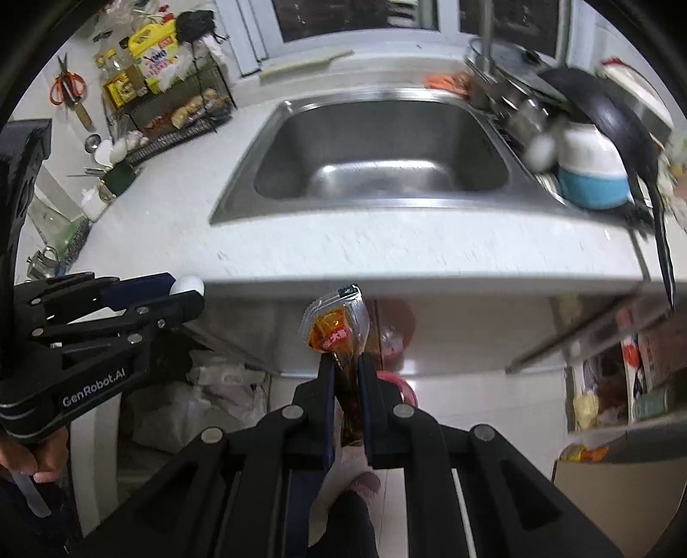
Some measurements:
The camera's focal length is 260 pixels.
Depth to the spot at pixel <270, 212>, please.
28.9 centimeters
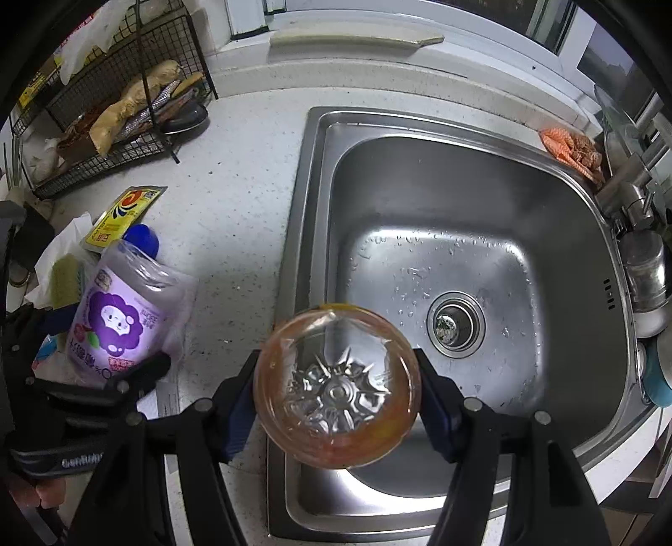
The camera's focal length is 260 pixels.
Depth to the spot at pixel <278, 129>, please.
23.2 centimeters
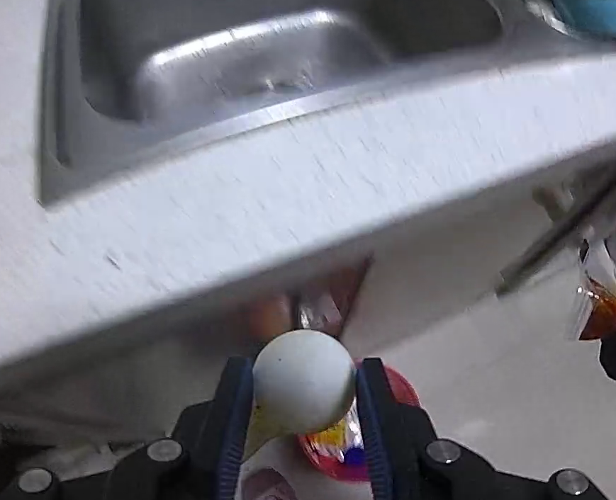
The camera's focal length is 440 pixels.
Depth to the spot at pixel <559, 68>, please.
30.2 centimeters
